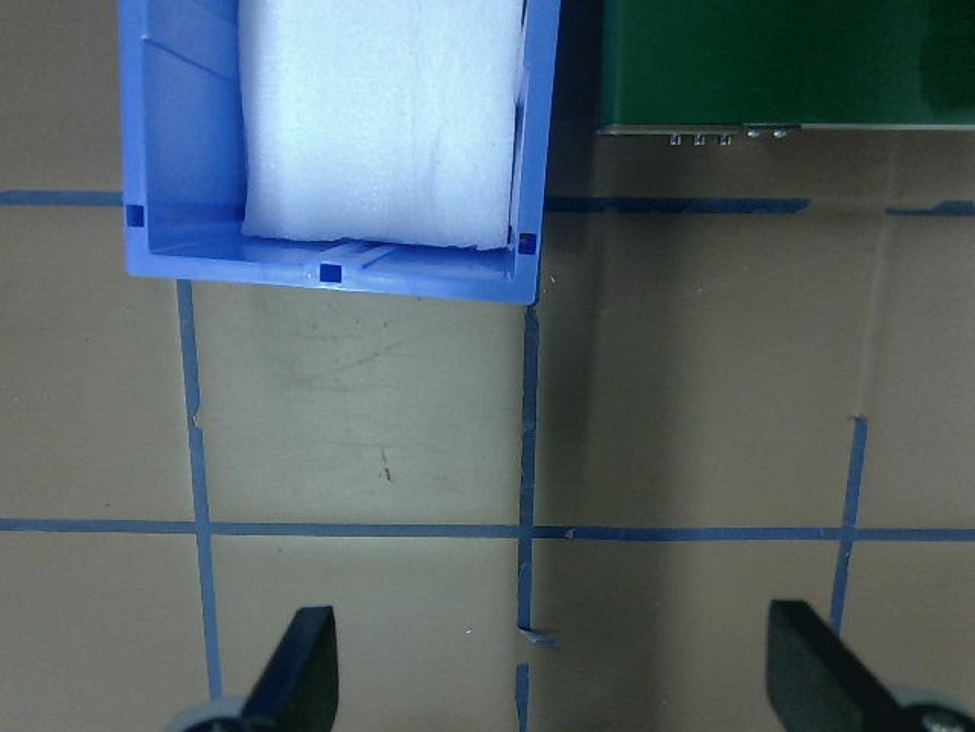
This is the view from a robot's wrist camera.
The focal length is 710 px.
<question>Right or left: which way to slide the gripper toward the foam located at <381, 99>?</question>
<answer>Easy: left.</answer>
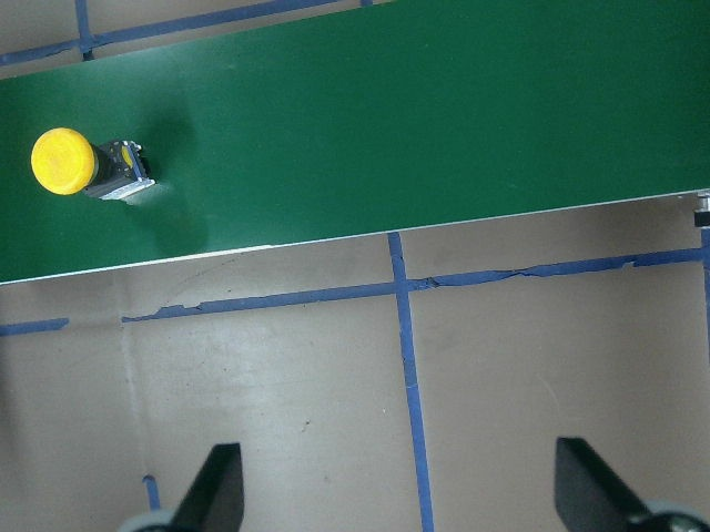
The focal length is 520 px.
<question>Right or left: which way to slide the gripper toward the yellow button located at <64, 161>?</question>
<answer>Easy: left.</answer>
